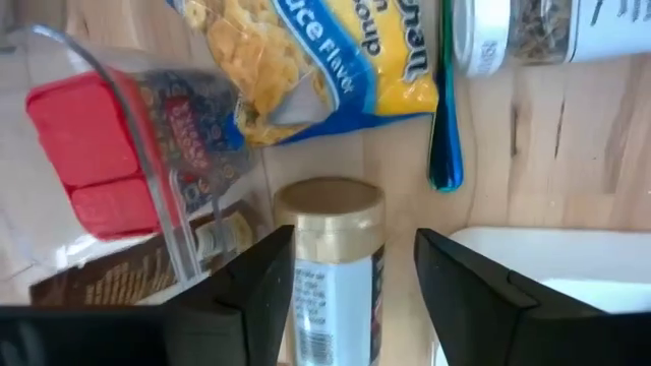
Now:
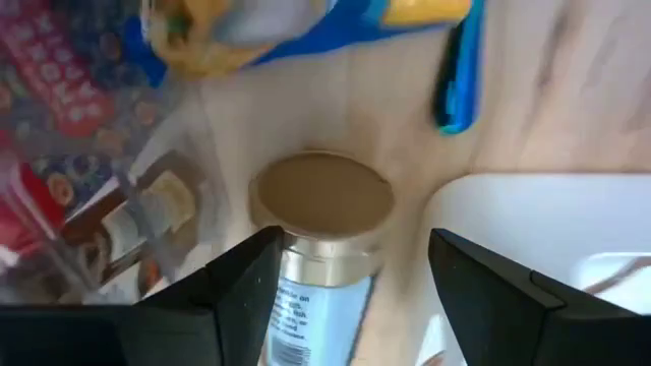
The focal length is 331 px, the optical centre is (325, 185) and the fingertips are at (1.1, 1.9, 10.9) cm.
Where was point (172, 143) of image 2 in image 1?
[242, 195]
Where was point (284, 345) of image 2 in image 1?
[307, 333]
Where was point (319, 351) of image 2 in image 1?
[337, 334]
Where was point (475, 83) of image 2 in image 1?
[458, 154]
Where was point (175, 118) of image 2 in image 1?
[247, 177]
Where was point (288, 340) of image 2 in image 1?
[310, 326]
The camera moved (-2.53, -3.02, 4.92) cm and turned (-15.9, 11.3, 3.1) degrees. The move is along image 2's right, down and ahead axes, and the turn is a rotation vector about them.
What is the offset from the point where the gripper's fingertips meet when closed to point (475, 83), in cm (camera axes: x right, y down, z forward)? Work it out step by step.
Match in image 1: (458, 154)
Lens distortion: small
Without the rotation = (458, 154) rotated by (15.9, -11.3, -3.1) degrees = (389, 55)
Parallax in x = 389 - 475 = -86 px
Pixels from centre = 389 - 325 = 64 px
Depth = (focal length * move right - pixels from centre * move ahead) / parallax = (331 * (-2.53) - 64 * 4.92) / (-86) = (-837.43 - 314.88) / (-86) = -1152.31 / (-86) = 13.4 cm
Right of the camera = (x - centre x) * depth / focal length = (475 - 325) * 13.4 / 331 = 6.1 cm
Down from the camera = (y - centre y) * depth / focal length = (83 - 185) * 13.4 / 331 = -4.1 cm
Offset = (right, down, depth) - fingertips = (6.1, -4.1, 13.4) - (1.1, 1.9, 10.9) = (5.0, -6.0, 2.5) cm
Between the fingers? no
